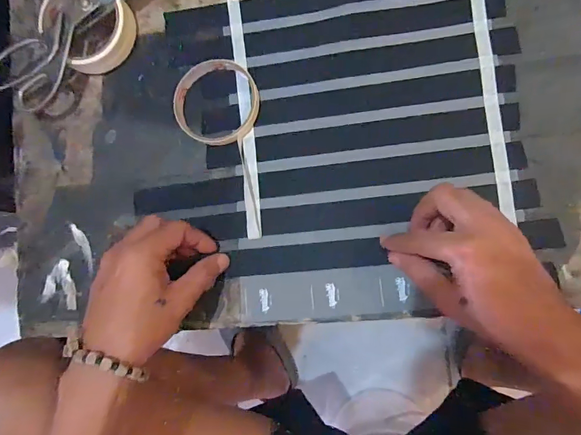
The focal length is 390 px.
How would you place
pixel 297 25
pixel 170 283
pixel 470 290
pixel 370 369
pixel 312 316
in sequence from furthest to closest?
pixel 370 369
pixel 297 25
pixel 312 316
pixel 170 283
pixel 470 290

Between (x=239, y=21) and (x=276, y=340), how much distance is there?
54.2 cm

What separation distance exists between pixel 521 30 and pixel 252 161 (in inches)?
10.89

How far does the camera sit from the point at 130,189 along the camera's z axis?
1.332 ft

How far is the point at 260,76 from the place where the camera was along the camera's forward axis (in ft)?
1.256

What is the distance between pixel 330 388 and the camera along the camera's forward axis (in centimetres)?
72.2

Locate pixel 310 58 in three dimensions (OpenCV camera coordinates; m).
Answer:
(0.020, -0.162, 0.391)

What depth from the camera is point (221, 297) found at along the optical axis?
37.2 cm

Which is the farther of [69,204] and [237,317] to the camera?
[69,204]

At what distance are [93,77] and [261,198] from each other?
223 millimetres

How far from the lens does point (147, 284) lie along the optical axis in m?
0.301

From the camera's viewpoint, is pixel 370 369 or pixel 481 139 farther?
pixel 370 369

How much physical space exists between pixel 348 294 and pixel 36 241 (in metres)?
0.321

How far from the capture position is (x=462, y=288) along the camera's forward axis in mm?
270

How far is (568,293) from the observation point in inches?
12.29

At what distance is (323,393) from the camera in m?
0.721

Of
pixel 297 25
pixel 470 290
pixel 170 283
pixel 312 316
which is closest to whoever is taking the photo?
pixel 470 290

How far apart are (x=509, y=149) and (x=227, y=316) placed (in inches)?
11.81

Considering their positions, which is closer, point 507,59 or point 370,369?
point 507,59

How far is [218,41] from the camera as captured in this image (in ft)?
1.304

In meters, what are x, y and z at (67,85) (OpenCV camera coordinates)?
(-0.233, -0.139, 0.416)

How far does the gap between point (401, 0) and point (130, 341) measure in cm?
38.8

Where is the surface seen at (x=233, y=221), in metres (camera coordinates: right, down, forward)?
(-0.053, 0.004, 0.372)
